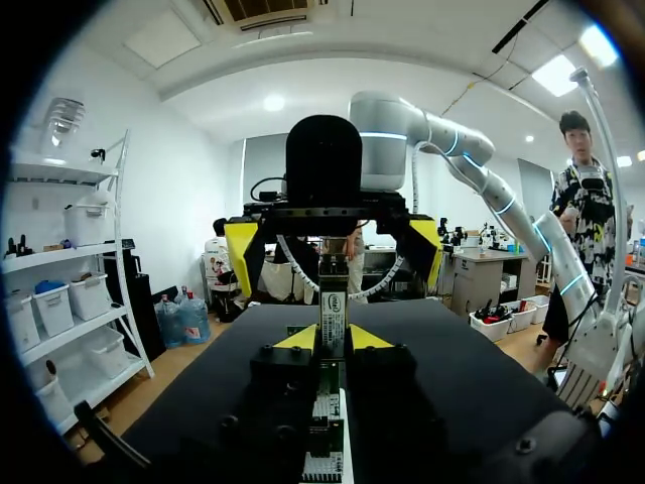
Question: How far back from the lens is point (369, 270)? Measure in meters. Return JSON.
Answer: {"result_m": 2.87}

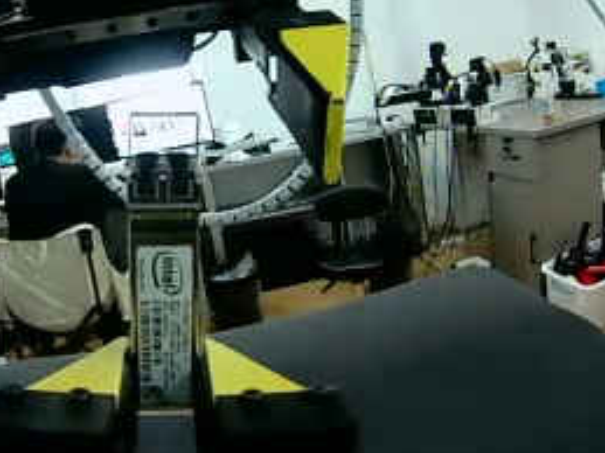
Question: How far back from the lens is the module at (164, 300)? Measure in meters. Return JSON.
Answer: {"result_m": 0.10}

